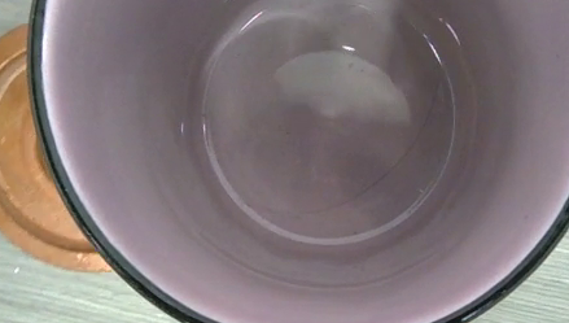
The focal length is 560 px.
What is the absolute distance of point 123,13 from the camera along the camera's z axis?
0.105 metres

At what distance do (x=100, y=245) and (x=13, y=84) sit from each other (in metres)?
0.191

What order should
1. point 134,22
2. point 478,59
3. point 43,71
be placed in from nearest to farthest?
1. point 43,71
2. point 134,22
3. point 478,59

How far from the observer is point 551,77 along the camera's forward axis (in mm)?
96

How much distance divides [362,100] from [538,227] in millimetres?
89

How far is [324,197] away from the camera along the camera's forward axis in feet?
0.550

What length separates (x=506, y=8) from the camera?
0.112m

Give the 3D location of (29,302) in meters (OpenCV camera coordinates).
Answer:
(-0.124, 0.069, 0.278)

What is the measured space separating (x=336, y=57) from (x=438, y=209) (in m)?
0.058

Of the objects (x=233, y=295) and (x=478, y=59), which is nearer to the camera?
(x=233, y=295)

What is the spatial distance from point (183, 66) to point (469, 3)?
67 millimetres

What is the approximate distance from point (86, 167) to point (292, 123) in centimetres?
8.6

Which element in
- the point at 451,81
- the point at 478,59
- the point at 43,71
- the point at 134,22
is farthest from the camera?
the point at 451,81

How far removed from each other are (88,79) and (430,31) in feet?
0.306

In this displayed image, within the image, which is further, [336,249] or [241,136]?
[241,136]

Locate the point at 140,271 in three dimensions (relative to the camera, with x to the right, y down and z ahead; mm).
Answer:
(-22, 18, 89)

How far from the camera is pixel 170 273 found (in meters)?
0.094

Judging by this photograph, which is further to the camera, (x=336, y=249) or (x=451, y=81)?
(x=451, y=81)

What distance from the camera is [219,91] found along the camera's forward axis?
15.8cm

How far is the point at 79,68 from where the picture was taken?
0.314 feet

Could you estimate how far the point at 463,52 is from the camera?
140 mm

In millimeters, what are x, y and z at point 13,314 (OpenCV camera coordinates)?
(-132, 76, 280)

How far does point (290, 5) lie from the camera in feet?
0.528
